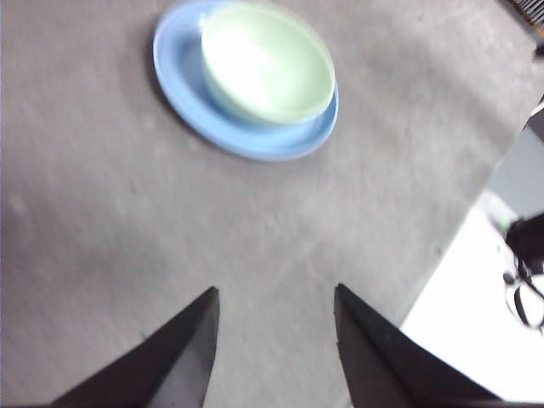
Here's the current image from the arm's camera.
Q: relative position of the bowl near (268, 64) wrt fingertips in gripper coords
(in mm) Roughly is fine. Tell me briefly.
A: It needs 13 millimetres left, 67 millimetres up and 364 millimetres forward.
